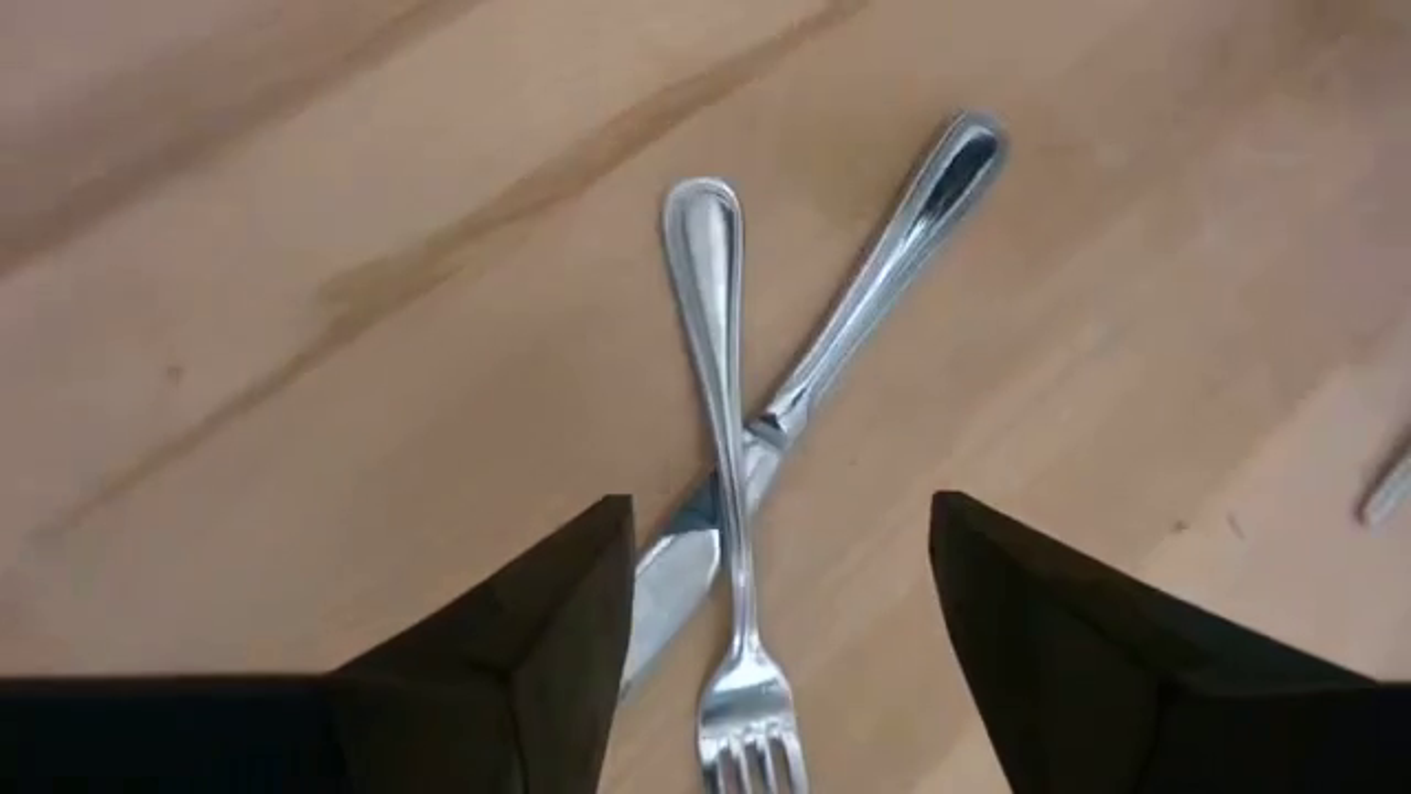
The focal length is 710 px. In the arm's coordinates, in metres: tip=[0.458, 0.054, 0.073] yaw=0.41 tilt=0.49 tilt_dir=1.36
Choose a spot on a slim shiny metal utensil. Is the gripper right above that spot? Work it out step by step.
Slim shiny metal utensil: at (677, 565)
Going straight down, the gripper lands at: (665, 484)
Error right in the image ≈ 0.003 m
Error up in the image ≈ -0.021 m
Image right, in the arm's axes = (cos(yaw), sin(yaw)) = (cos(0.41), sin(0.41)) = (0.917, 0.399)
Image up, in the arm's axes = (-sin(yaw), cos(yaw)) = (-0.399, 0.917)
Move = error right × image right + error up × image up = 0.003 × (0.917, 0.399) + (-0.021) × (-0.399, 0.917) = (0.011, -0.018) m
Target = tip + move = (0.458, 0.054) + (0.011, -0.018) = (0.469, 0.036) m
Length of the move = √(0.011² + (-0.018)²) = 0.021 m
Lined up (within 0.02 m)? 0.021 ≥ 0.02, so no
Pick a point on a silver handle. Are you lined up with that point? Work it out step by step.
Silver handle: at (957, 168)
Going straight down, the gripper lands at: (665, 484)
Error right in the image ≈ 0.081 m
Error up in the image ≈ 0.086 m
Image right, in the arm's axes = (cos(yaw), sin(yaw)) = (cos(0.41), sin(0.41)) = (0.917, 0.399)
Image up, in the arm's axes = (-sin(yaw), cos(yaw)) = (-0.399, 0.917)
Move = error right × image right + error up × image up = 0.081 × (0.917, 0.399) + 0.086 × (-0.399, 0.917) = (0.040, 0.111) m
Target = tip + move = (0.458, 0.054) + (0.040, 0.111) = (0.498, 0.165) m
Length of the move = √(0.040² + 0.111²) = 0.118 m
Lined up (within 0.02 m)? 0.118 ≥ 0.02, so no
